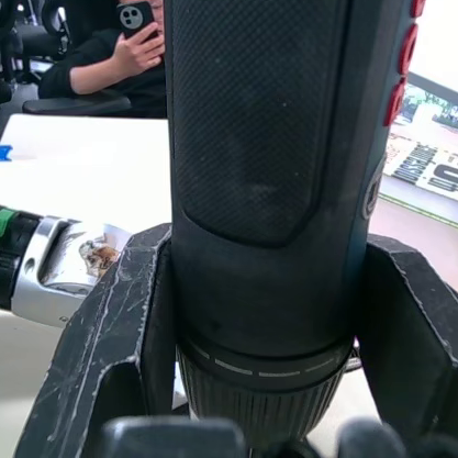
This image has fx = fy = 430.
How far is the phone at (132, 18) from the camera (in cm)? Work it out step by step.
Physical span ≈ 6.8 cm
Edge pixels: (120, 22), (152, 13)
Span in the image = √((152 − 120)² + (22 − 13)²) = 33 px
Depth = focal length × physical span / span in the image = 430 × 6.8 / 33 = 88.6 cm
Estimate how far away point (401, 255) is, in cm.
7.6
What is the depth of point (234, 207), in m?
0.06
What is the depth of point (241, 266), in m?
0.07
